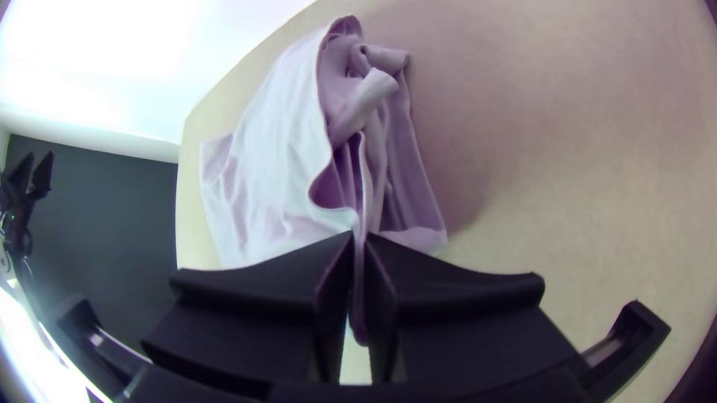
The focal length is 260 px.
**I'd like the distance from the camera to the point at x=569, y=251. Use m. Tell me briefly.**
Estimated at 0.101 m.

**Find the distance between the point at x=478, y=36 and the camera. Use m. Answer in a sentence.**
It's roughly 0.149 m from the lens.

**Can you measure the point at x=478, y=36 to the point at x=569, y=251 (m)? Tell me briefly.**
~0.152 m

